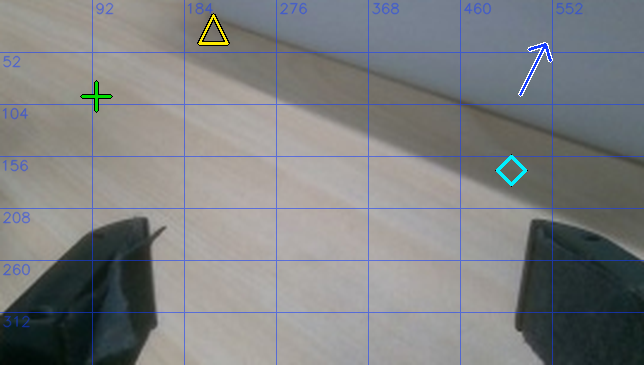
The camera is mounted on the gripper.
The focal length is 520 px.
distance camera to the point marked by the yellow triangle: 11.4 in
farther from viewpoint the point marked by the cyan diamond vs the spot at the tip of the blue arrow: the point marked by the cyan diamond
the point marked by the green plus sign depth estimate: 10.9 in
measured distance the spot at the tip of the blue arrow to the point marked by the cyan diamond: 1.9 in
